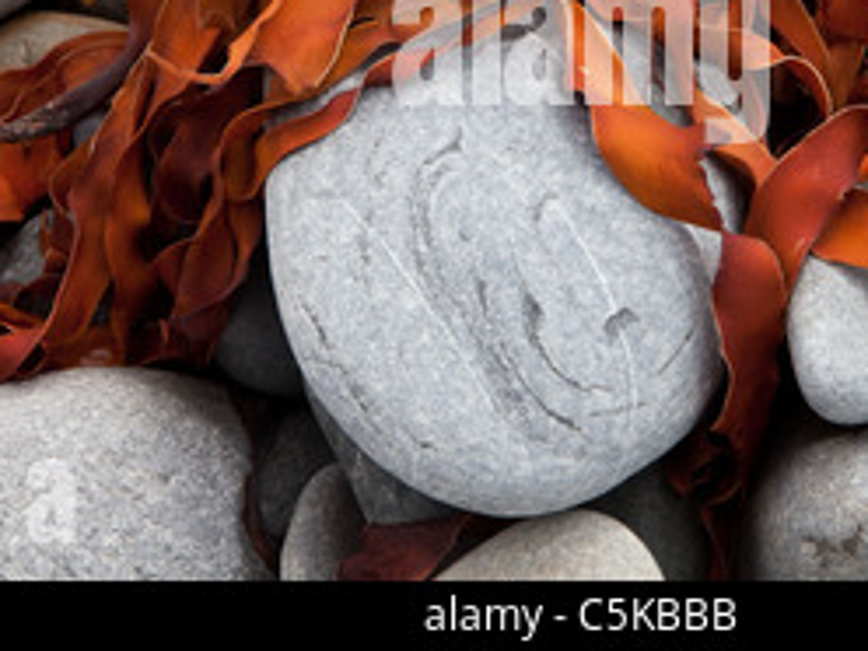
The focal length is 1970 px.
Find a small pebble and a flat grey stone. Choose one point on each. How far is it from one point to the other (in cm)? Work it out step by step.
Small pebble: pixel (824, 505), depth ≈ 68.7 cm
Flat grey stone: pixel (488, 292), depth ≈ 67.6 cm
Difference in the image plane ≈ 13.9 cm
Depth difference = 68.7 - 67.6 = 1.1 cm
Straight-line distance = sqrt(difference in the image plane^2 + depth difference^2) = sqrt(13.9^2 + 1.1^2) = 13.9 cm
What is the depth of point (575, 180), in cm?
69.3
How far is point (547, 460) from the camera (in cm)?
66.5
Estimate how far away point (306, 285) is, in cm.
69.0
